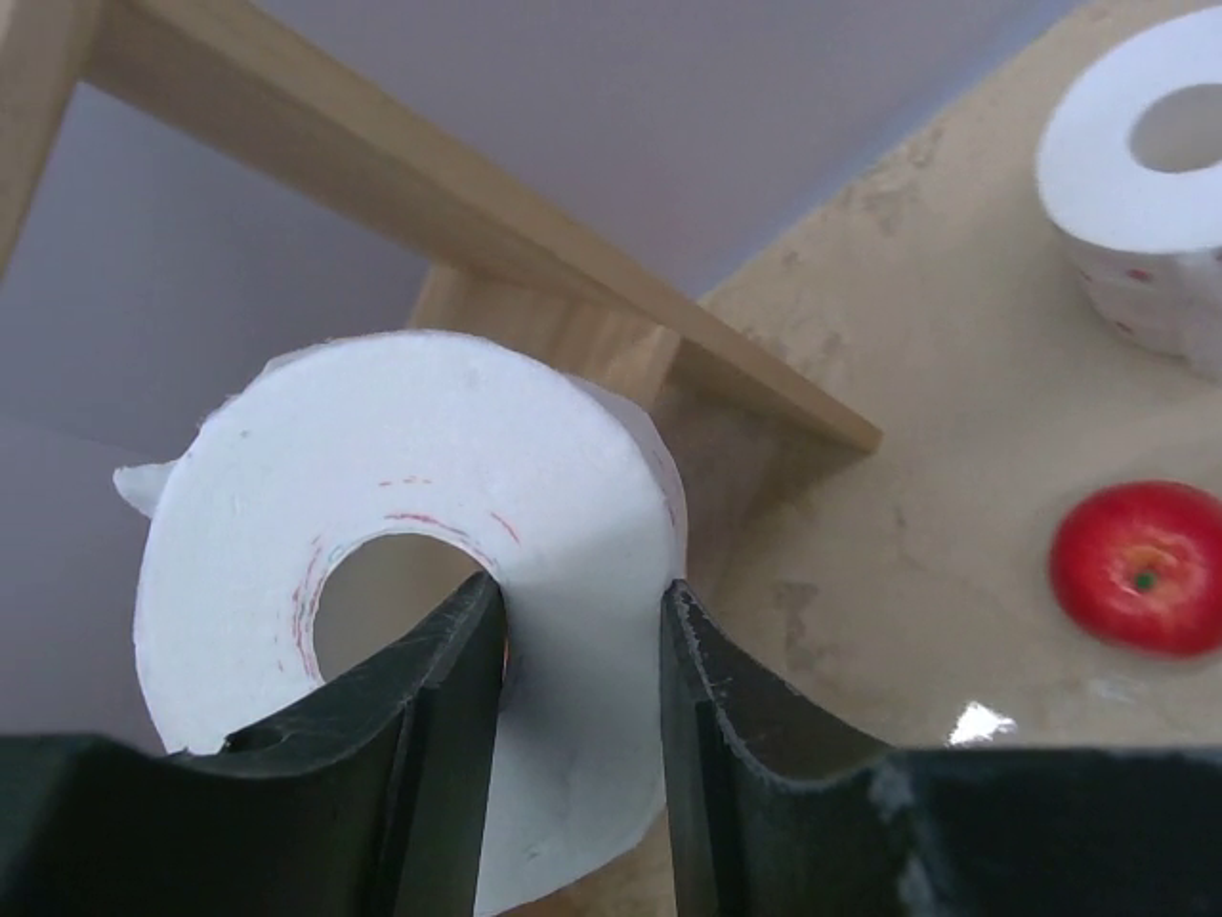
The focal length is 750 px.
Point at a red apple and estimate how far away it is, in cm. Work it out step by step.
Location: (1135, 562)
Endpoints: (1136, 482), (1136, 646)
Size in pixels = 646 - 482 = 164 px
Physical size ≈ 6.8 cm
Depth = focal length * physical size / size in pixels = 750 * 6.8 / 164 = 31.1 cm
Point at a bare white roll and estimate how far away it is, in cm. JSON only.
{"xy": [1131, 148], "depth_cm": 29.7}
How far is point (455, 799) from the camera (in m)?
0.09
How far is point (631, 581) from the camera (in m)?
0.14
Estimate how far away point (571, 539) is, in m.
0.14
